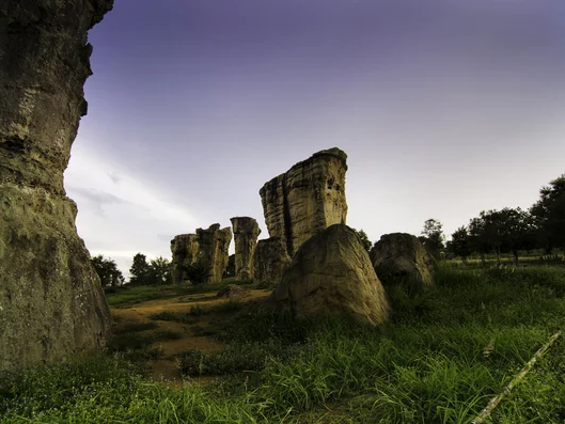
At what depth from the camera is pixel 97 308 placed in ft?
23.5

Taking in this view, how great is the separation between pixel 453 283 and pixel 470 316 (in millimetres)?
4645

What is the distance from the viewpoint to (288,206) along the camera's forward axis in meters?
31.3

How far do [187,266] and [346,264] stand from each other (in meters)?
26.4

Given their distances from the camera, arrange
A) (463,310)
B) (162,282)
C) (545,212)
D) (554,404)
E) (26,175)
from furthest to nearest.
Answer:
(162,282) > (545,212) > (463,310) > (26,175) > (554,404)

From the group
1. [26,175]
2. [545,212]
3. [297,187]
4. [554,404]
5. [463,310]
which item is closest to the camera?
[554,404]

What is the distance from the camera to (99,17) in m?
8.80

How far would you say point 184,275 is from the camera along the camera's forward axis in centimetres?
4344

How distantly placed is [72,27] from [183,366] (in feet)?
27.2

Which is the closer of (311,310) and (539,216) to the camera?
(311,310)

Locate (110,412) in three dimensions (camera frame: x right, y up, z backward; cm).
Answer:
(-183, -214, -330)

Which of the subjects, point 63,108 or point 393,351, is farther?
point 63,108

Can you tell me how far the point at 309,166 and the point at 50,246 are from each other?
24.1 metres

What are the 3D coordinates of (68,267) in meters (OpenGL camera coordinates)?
(-4.52, -1.18, -6.53)

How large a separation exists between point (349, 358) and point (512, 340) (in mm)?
2638

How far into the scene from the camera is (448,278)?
1202 cm

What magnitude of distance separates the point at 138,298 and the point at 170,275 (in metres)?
34.4

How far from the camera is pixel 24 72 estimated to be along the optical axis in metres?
6.60

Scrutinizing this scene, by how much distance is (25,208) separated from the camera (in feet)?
20.7

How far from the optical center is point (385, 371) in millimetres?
4528

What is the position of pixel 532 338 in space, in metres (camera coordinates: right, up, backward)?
(3.96, -2.00, -5.25)

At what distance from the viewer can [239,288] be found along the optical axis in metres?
17.1

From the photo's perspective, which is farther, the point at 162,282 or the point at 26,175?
the point at 162,282
